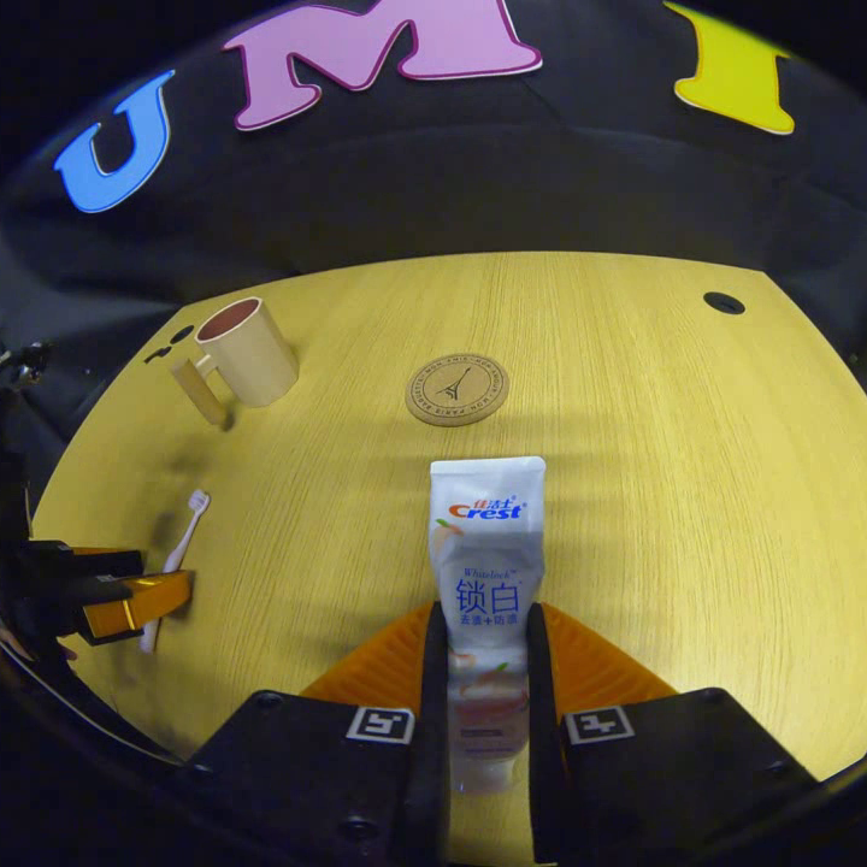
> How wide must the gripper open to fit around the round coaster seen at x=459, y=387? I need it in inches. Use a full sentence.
The round coaster seen at x=459, y=387 is approximately 3.4 inches in width.
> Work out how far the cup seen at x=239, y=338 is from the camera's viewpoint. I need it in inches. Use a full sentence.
The distance from the camera to the cup seen at x=239, y=338 comes out to 11.3 inches.
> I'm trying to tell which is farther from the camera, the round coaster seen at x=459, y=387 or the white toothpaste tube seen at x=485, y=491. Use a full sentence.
Comparing the white toothpaste tube seen at x=485, y=491 and the round coaster seen at x=459, y=387, the more distant object is the round coaster.
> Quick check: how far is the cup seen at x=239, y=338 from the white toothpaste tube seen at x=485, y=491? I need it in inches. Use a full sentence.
From the cup seen at x=239, y=338 to the white toothpaste tube seen at x=485, y=491 it is 11.7 inches.
